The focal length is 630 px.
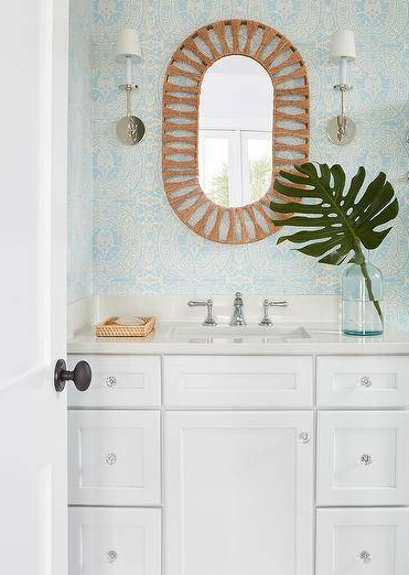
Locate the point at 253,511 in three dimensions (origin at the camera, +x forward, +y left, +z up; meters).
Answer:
(1.93, -0.15, -0.68)

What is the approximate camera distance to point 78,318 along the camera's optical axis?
2.21 metres

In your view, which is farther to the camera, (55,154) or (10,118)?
(55,154)

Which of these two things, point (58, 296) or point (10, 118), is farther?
point (58, 296)

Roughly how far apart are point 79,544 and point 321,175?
142 centimetres

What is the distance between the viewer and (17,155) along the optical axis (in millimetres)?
960

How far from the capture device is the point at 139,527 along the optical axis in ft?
6.39

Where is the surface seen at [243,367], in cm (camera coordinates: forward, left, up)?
(193, -12, -24)

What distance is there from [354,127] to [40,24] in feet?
5.13

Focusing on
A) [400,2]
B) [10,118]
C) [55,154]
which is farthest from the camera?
[400,2]

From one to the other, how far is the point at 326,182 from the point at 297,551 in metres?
1.18

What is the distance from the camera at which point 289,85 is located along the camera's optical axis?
7.81 feet

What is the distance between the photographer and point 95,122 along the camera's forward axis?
2.42 m

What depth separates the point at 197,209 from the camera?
7.92 feet

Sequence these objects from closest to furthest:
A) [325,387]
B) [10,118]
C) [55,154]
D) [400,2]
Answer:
[10,118], [55,154], [325,387], [400,2]

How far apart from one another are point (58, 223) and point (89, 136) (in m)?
1.32

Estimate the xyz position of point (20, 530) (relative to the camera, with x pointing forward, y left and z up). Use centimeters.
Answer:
(98, 28, -37)

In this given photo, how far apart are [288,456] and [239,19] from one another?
1607mm

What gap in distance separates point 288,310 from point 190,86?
0.93 meters

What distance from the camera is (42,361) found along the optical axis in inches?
43.0

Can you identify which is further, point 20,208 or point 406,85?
point 406,85

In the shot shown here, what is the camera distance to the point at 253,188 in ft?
7.88

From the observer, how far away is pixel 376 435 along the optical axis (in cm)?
192
